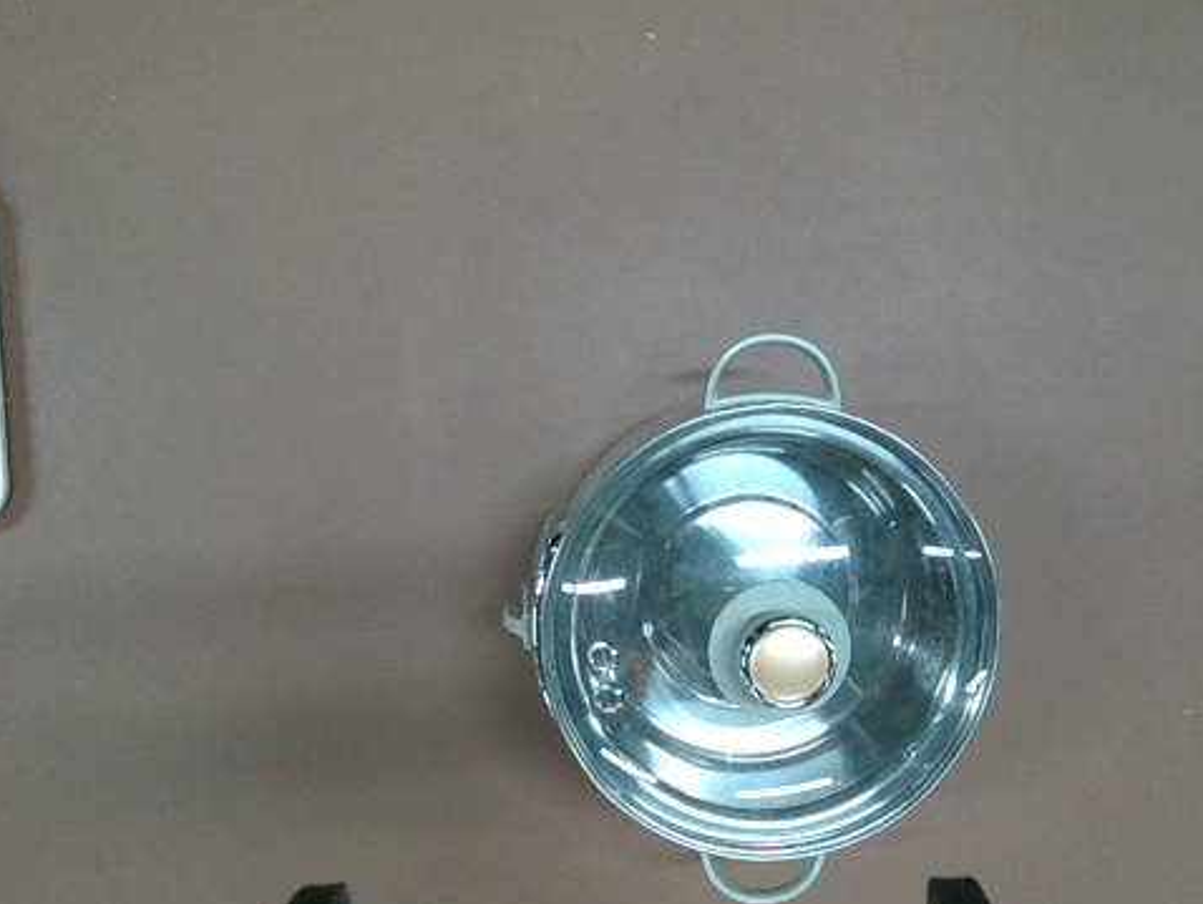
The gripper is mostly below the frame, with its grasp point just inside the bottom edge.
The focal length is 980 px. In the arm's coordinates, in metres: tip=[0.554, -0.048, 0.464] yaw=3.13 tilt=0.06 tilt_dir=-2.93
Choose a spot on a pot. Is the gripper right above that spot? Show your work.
Pot: at (753, 620)
Where the gripper would land: (638, 571)
Gap right in the picture ≈ 0.054 m
Gap up in the picture ≈ -0.008 m
Picture right, in the arm's axes = (cos(yaw), sin(yaw)) = (cos(3.13), sin(3.13)) = (-1.000, 0.012)
Picture up, in the arm's axes = (-sin(yaw), cos(yaw)) = (-0.012, -1.000)
Move = gap right × picture right + gap up × picture up = 0.054 × (-1.000, 0.012) + (-0.008) × (-0.012, -1.000) = (-0.054, 0.009) m
Goal = tip + move = (0.554, -0.048) + (-0.054, 0.009) = (0.500, -0.039) m
Distance to move = √((-0.054)² + 0.009²) = 0.055 m
Lined up (within 0.02 m)? 0.055 ≥ 0.02, so no
